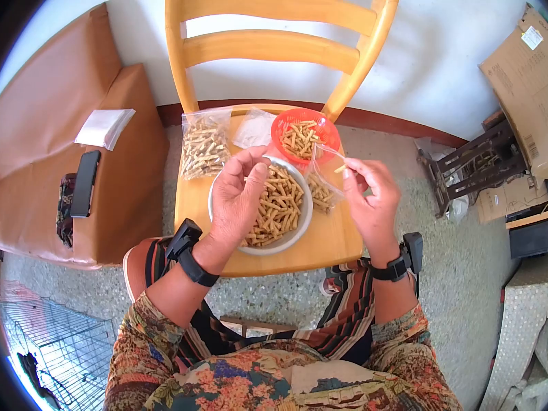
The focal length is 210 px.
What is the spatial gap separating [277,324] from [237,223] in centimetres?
67.2

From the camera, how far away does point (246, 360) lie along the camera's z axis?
0.263 meters

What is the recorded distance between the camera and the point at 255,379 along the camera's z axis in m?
0.209

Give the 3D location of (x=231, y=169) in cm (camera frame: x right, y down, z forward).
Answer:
(-5.6, -4.7, 27.0)

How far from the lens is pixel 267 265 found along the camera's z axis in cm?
42.2

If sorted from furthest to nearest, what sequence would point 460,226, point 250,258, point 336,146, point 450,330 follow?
point 460,226
point 450,330
point 336,146
point 250,258

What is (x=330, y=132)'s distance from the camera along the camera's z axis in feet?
1.623

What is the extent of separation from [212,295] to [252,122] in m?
0.651

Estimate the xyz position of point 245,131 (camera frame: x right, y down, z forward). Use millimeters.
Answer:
(-73, -184, 503)

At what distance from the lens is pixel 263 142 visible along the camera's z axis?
492mm

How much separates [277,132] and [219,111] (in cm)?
15.1

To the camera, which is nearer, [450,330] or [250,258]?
[250,258]

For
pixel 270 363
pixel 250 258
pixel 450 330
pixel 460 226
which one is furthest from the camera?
pixel 460 226

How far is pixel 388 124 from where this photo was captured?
1.006 m

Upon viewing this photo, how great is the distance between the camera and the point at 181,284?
0.829 ft

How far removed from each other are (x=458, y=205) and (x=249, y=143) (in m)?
1.351

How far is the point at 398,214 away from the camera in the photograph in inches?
37.80

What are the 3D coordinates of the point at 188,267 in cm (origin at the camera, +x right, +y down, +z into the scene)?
(-11.5, 8.1, 25.7)

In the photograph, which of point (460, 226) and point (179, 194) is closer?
point (179, 194)

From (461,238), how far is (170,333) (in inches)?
62.99

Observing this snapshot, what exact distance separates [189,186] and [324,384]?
1.464 feet

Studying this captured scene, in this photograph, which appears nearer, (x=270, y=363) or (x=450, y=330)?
(x=270, y=363)

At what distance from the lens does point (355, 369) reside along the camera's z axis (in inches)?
8.89
